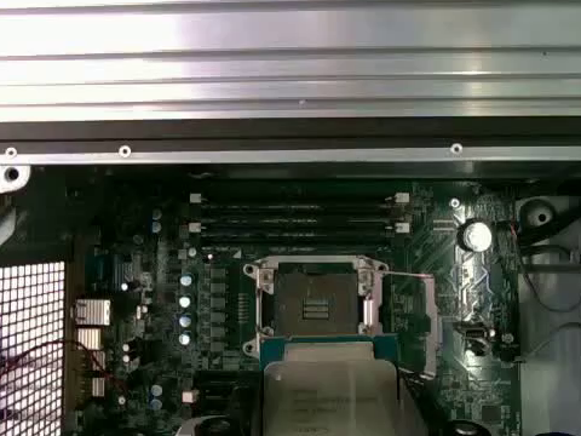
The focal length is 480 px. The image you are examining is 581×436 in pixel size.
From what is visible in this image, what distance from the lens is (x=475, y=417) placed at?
1.094ft

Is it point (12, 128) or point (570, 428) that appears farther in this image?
point (570, 428)

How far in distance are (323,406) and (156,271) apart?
0.742 ft

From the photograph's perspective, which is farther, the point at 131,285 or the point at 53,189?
the point at 131,285

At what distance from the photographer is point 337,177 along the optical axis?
343 mm

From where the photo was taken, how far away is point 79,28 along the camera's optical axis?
1.259 ft

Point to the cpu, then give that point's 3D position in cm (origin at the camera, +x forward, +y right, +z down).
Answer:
[328,414], at (15.0, 1.2, 6.1)

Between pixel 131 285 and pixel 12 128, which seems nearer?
pixel 12 128

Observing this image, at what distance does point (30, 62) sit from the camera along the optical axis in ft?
1.263

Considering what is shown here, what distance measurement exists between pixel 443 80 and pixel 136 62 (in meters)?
0.243

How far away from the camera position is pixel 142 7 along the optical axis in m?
0.382

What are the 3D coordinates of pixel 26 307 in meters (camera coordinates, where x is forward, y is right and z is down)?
(0.272, -0.149, 0.050)

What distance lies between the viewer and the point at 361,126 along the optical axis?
195 mm

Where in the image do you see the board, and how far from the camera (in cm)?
[478,409], 33.4 cm

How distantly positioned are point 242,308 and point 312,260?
0.060m

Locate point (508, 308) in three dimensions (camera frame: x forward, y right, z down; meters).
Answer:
(0.335, 0.153, 0.063)

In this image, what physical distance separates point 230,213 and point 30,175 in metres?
0.155

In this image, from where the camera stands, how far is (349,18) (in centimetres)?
37.3

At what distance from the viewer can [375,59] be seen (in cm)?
37.1
